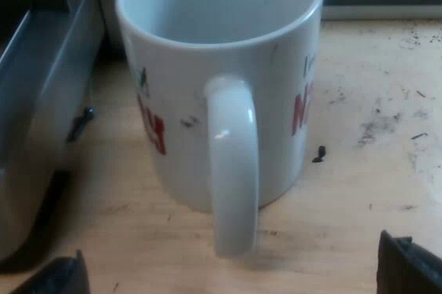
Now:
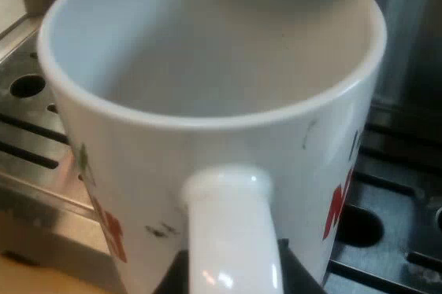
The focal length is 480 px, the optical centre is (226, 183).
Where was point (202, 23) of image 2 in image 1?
out of view
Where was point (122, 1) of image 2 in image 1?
out of view
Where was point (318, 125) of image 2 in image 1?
moved
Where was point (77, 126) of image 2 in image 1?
moved
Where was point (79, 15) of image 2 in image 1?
out of view
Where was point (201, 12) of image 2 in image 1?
out of view
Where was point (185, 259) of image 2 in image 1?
on the gripper
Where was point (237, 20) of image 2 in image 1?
out of view
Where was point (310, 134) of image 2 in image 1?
moved
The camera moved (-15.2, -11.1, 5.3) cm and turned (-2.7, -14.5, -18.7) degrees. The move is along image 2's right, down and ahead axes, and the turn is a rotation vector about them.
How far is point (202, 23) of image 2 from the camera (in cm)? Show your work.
Match in image 1: out of view, so can't triangulate
Estimated depth ≈ 16.7 cm
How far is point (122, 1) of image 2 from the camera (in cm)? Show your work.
Match in image 1: out of view, so can't triangulate
Estimated depth ≈ 14.9 cm
